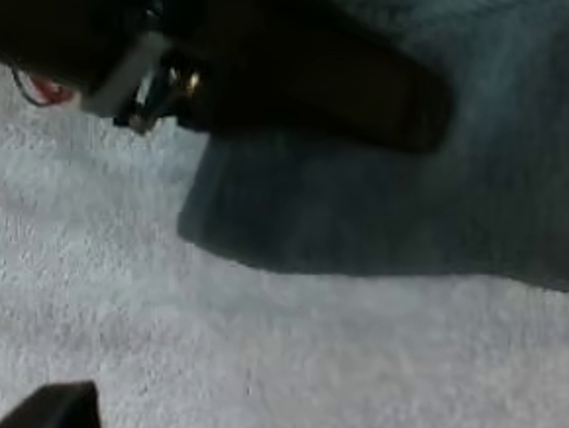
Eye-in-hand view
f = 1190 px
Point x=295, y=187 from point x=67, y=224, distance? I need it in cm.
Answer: Approx. 10.4 cm
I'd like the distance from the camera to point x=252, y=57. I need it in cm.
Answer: Approx. 29.7 cm
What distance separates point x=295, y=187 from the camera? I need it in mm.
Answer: Approx. 358 mm
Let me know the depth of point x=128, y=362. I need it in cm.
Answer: Approx. 40.1 cm
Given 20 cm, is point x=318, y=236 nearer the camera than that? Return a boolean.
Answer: False
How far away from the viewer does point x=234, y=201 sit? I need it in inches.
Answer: Approx. 14.5 in
